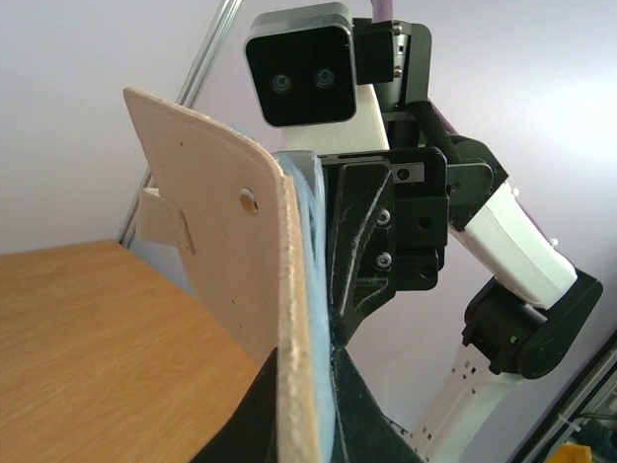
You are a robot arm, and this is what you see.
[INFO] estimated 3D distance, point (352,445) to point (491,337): 17.0 inches.
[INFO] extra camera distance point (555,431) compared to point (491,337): 11.5 inches.
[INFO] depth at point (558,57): 26.7 inches.
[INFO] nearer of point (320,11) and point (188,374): Point (320,11).
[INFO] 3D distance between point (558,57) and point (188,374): 33.6 inches.
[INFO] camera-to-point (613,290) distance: 27.5 inches.
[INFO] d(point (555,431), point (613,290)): 11.2 inches.
